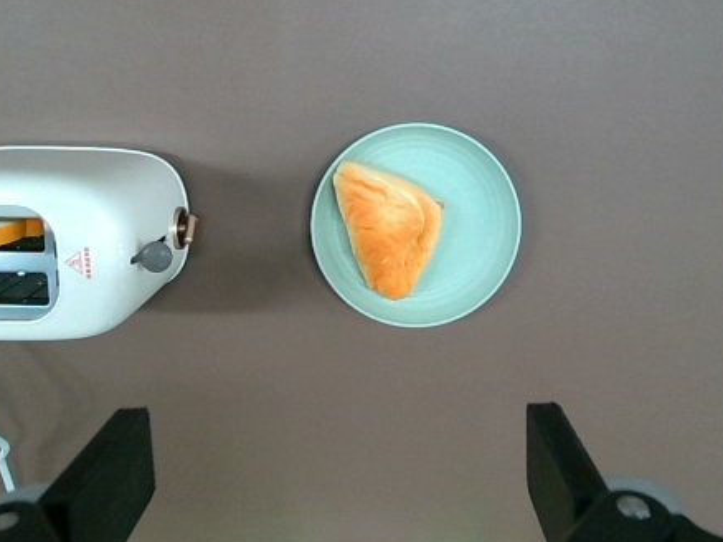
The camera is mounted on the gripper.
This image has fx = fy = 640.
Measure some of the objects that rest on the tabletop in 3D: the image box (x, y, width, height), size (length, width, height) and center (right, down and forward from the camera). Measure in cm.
- light green plate: [310, 124, 212, 203]; [19.5, 19.3, 1.6]; [5.3, -4.3, 61.3] cm

